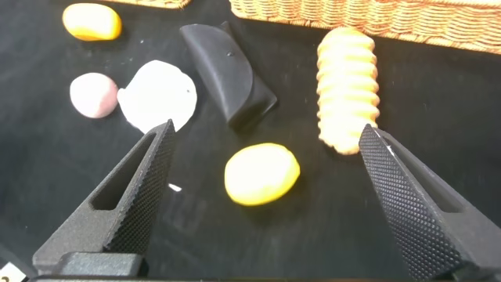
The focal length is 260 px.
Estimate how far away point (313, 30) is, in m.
0.340
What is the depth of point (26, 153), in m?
0.436
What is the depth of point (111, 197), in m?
0.084
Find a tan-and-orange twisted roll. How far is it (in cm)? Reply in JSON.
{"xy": [348, 87], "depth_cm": 26.6}
